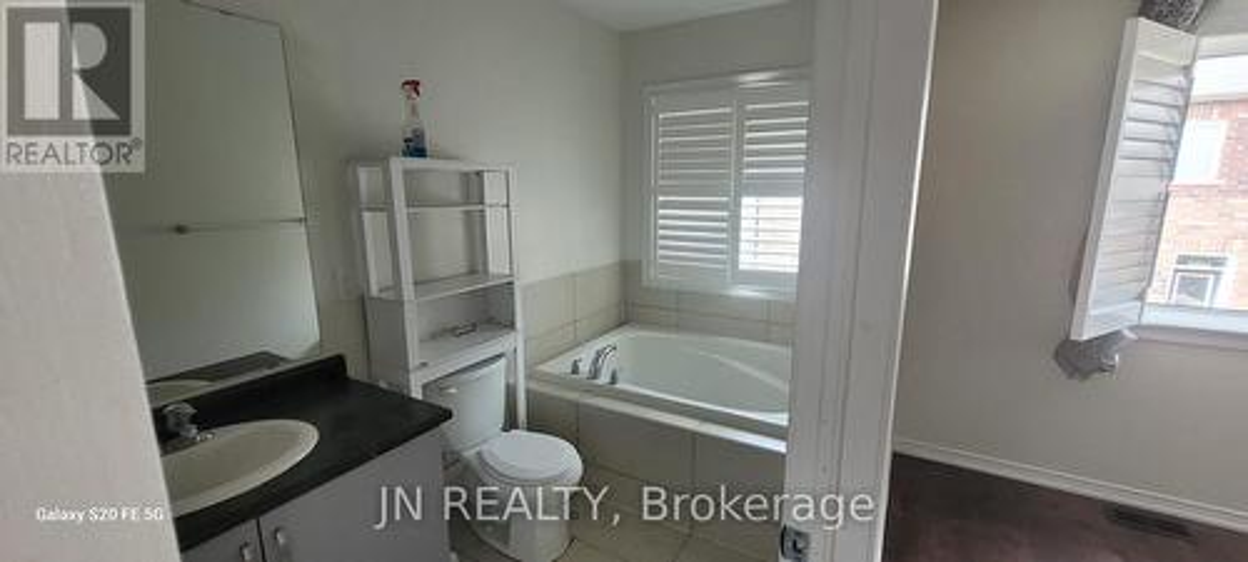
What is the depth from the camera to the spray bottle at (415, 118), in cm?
183.8
